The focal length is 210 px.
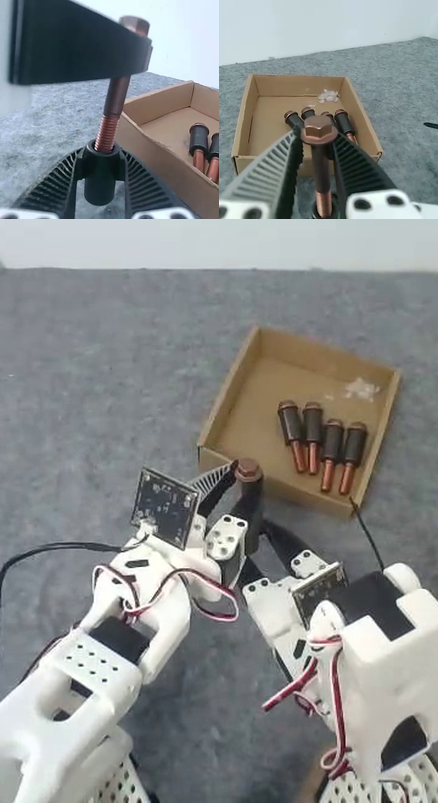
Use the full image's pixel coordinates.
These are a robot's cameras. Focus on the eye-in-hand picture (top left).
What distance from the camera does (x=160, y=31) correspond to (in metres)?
0.41

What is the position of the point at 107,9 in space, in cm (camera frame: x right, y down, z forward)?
(-0.4, -21.6, 44.6)

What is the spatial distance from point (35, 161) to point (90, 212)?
7.3cm

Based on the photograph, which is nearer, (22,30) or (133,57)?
(22,30)

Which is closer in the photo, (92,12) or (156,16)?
(92,12)

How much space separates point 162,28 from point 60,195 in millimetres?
394

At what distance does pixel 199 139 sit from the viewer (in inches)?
8.34

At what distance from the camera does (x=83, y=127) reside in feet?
0.81

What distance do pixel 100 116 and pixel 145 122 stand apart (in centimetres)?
6.1

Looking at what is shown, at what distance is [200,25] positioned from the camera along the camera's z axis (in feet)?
1.21

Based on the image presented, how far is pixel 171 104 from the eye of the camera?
27.8 cm

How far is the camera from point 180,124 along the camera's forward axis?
0.26 meters

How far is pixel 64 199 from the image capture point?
0.266 ft

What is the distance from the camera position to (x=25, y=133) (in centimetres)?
23.0

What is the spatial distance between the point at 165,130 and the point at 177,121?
0.099 feet

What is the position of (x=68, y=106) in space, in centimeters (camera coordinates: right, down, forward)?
(-5.7, -0.4, 29.0)

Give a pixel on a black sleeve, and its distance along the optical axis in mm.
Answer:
(99, 175), 113 mm

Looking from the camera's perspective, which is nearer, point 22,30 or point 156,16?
point 22,30
